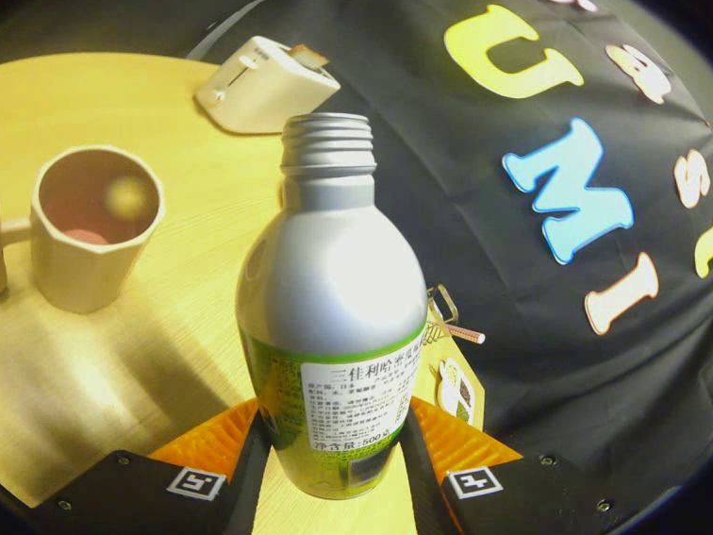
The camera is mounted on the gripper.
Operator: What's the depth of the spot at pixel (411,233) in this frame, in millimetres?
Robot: ~752 mm.
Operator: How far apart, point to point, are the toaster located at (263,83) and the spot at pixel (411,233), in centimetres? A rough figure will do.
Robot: ~52 cm.
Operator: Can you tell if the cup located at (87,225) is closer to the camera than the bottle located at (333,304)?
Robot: No.
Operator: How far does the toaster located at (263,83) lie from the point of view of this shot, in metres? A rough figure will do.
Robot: ~0.35 m.
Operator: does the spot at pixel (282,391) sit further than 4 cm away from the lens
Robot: Yes.
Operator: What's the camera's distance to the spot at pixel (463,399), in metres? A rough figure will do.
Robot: ~0.51 m.
